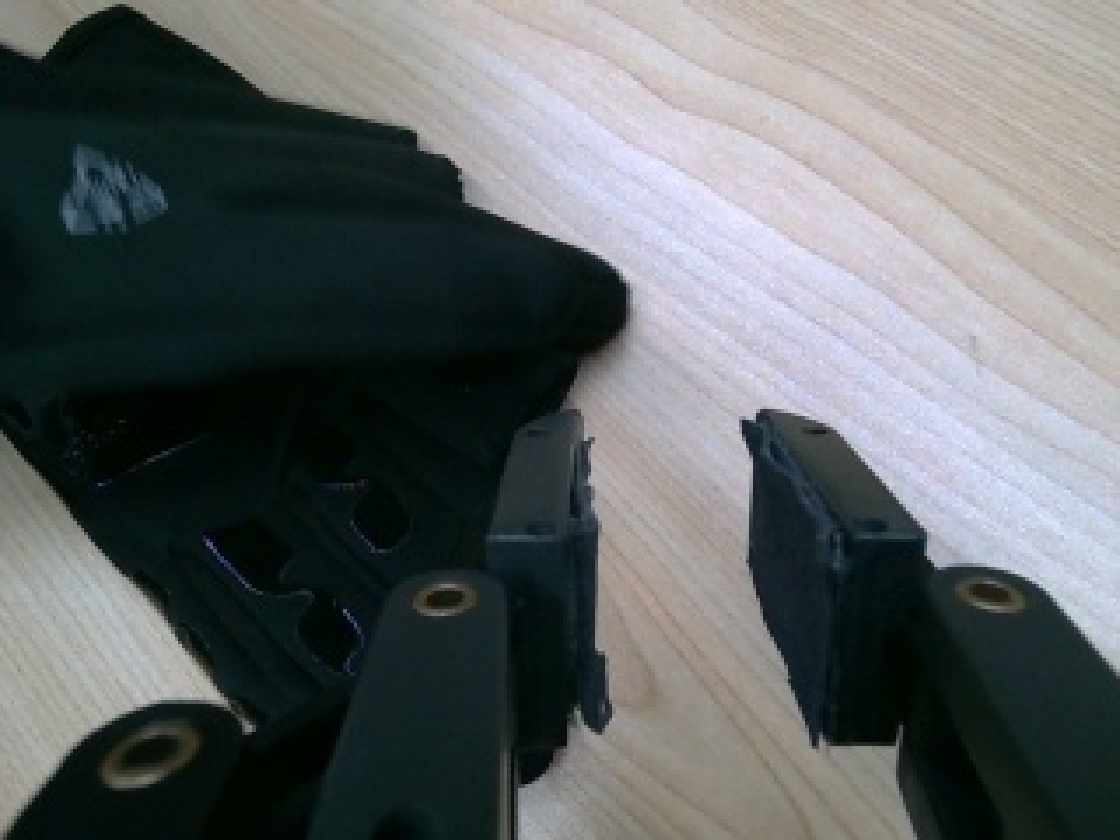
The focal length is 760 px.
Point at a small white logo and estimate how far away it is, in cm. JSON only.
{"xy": [113, 201], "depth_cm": 11.7}
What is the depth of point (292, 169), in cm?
13.1
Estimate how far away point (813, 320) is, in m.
0.172
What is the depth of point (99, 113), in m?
0.122
